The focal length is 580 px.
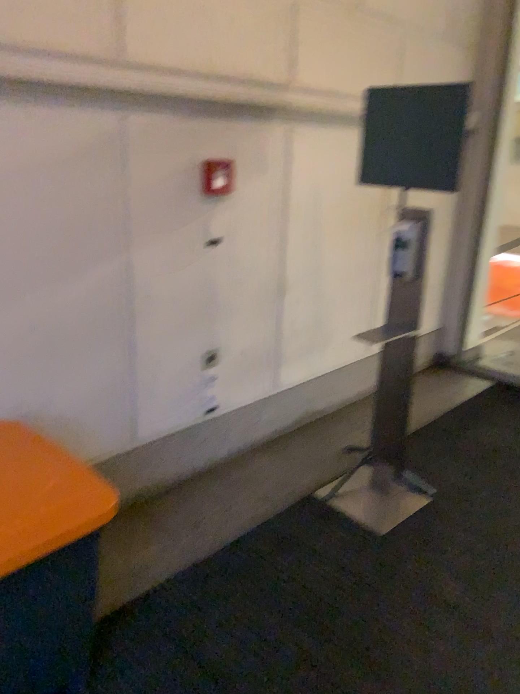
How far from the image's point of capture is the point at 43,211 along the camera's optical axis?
196 cm

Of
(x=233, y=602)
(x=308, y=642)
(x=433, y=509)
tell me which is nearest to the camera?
(x=308, y=642)

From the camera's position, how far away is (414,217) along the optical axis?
7.49ft

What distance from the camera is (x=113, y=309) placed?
7.48ft

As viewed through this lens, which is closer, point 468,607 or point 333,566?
point 468,607

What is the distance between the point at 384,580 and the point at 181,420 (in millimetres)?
1125

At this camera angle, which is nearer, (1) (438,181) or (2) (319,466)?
(1) (438,181)

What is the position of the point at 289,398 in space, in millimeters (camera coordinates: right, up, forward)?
(176, -337, 3283)

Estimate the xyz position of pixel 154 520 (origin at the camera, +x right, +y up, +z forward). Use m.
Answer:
(-0.45, -0.79, 2.50)

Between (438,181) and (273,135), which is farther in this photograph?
(273,135)

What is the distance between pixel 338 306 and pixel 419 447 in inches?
36.8

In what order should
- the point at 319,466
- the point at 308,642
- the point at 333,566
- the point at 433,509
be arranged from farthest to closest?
1. the point at 319,466
2. the point at 433,509
3. the point at 333,566
4. the point at 308,642

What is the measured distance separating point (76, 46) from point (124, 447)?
1561 mm

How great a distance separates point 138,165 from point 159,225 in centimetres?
25

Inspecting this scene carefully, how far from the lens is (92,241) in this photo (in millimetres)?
2133

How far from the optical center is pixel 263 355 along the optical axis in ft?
9.90

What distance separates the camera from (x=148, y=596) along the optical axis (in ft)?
6.82

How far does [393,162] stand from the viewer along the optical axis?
95.2 inches

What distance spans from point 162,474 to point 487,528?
1.49 meters

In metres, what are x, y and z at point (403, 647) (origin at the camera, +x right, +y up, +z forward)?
(0.48, -1.03, 1.92)

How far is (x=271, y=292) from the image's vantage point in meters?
2.95

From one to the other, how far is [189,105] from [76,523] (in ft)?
5.36

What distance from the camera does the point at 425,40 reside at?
3396 mm
